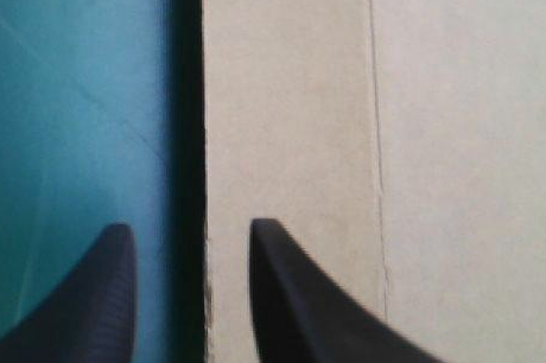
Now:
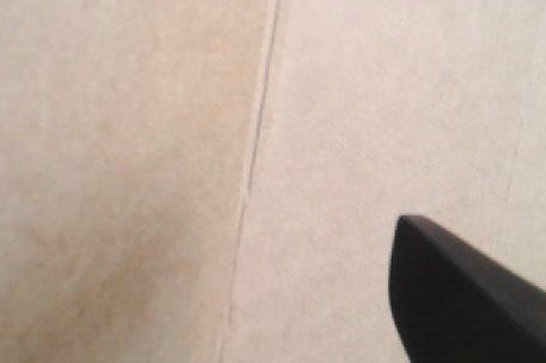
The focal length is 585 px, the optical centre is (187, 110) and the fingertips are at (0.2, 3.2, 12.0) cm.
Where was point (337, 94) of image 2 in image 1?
[440, 127]
